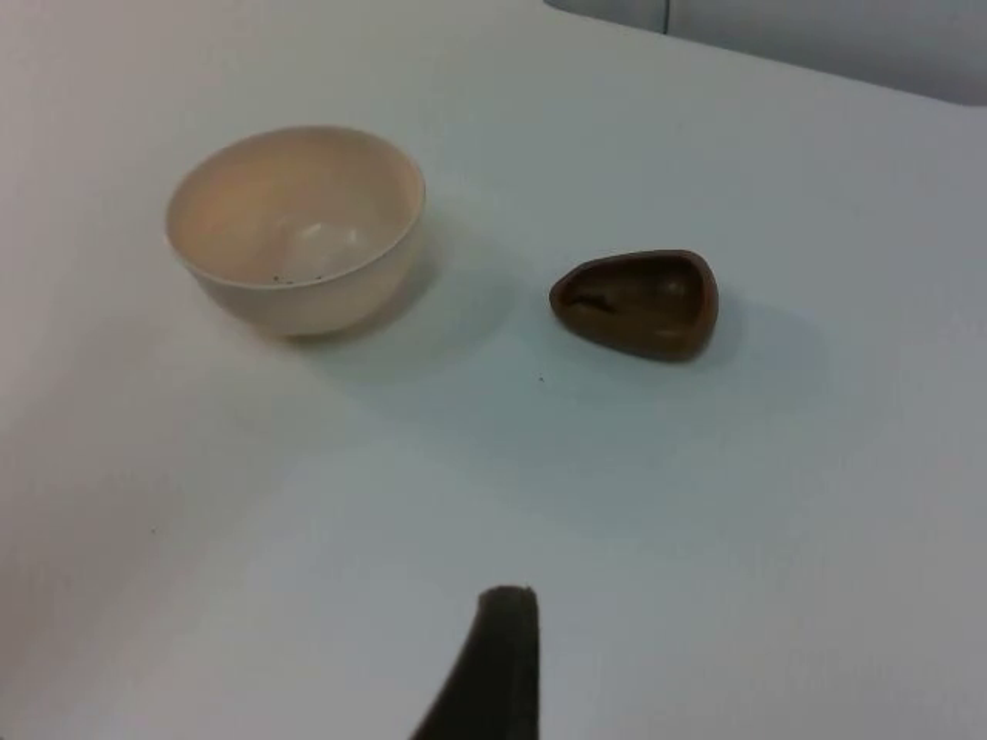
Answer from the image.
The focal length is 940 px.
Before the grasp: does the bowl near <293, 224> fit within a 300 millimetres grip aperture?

Yes.

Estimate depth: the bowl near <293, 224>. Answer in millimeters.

598 millimetres.

